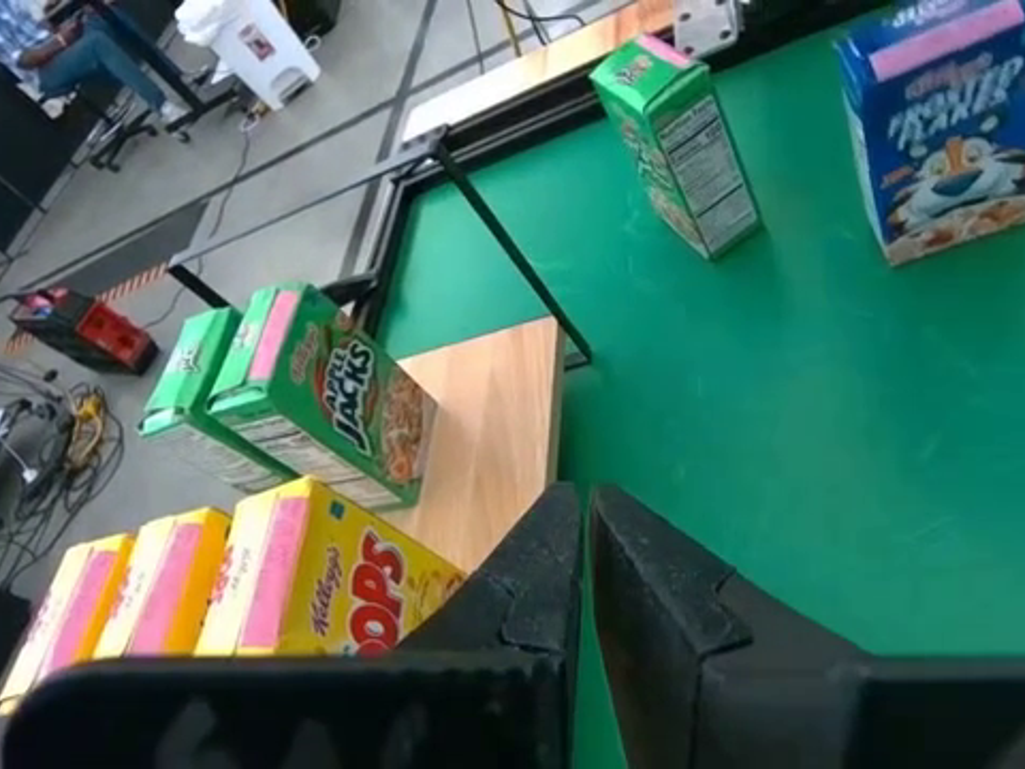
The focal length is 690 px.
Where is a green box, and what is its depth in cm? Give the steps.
Position in the image: (180, 428)
Edges: (177, 339), (226, 483)
Apparent size = sqrt((226 - 177)**2 + (483 - 339)**2) = 152 px
Physical size ~ 8.1 cm
Distance from the camera = focal length * physical size / apparent size = 690 * 8.1 / 152 = 36.8 cm
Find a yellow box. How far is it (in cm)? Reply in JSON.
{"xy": [180, 541], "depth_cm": 27.4}
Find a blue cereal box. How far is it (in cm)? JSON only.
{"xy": [944, 63], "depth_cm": 28.5}
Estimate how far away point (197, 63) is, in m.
4.18
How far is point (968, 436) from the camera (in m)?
0.31
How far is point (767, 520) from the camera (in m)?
0.34
